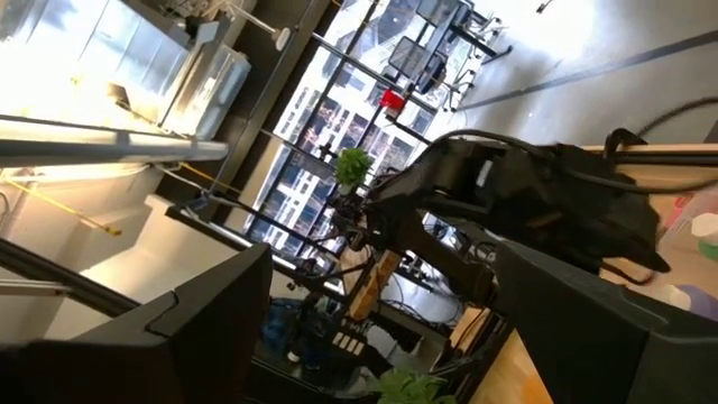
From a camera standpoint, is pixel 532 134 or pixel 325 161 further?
pixel 325 161

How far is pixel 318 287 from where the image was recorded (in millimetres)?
2054

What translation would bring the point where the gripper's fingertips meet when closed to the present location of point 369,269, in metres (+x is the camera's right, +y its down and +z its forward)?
(0.054, 0.344, 1.778)

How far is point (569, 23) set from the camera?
328.7 cm

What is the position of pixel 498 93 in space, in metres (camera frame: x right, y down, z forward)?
(1.554, -1.160, 4.001)

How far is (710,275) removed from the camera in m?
0.408

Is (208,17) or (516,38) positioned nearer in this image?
(208,17)

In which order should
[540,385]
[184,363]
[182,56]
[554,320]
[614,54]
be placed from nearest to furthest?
[184,363]
[554,320]
[540,385]
[614,54]
[182,56]

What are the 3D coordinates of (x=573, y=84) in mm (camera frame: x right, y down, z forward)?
(1618, -856, 2706)

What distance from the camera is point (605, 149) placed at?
0.745 metres

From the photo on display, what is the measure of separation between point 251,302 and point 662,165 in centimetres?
79.4

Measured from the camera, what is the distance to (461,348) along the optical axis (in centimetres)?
85.9

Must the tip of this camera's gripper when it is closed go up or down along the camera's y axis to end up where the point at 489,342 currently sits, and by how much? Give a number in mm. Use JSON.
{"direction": "down", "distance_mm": 288}

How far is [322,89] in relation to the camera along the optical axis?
4.199 meters

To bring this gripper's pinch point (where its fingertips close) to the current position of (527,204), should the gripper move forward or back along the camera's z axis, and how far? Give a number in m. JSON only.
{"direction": "forward", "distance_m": 0.202}

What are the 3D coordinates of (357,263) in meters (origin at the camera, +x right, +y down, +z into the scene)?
(0.001, 0.365, 2.099)

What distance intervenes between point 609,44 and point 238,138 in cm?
358.1

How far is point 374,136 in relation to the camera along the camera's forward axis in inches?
168.40

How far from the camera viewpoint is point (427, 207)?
15.09 inches

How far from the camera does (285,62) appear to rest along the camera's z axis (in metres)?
4.157

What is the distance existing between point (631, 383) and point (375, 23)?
4.686m

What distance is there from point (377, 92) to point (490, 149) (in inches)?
160.68

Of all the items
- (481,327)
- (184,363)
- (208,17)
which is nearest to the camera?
(184,363)

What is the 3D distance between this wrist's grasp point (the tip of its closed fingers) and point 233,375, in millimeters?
52

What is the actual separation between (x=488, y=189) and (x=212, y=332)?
1.004 ft

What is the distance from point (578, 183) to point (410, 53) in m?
4.370
